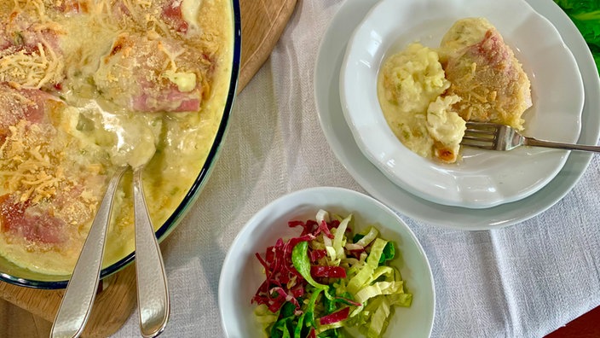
- In the real world, how long is the ham in gratin seen at (484,73)?
- 0.114 m
- Please determine how far apart the fork seen at (510,138) and the portion of gratin on plate seen at (452,88) are.
- 0.070 m
- Does a 0.0091 m opening suffice to grasp the fork seen at (510,138) across its width? Write 1 for yes and 0 for no.
- 0
